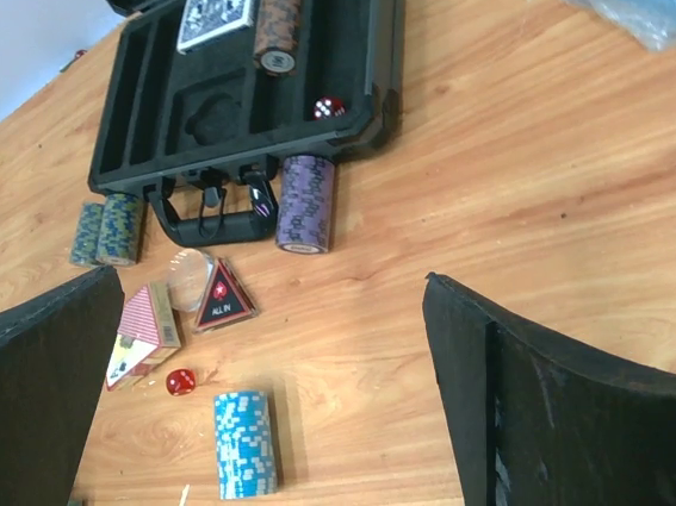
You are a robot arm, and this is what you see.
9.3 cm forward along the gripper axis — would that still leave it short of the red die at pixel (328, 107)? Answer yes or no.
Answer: Yes
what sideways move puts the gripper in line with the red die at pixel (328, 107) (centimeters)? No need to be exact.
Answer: Right by 3 cm
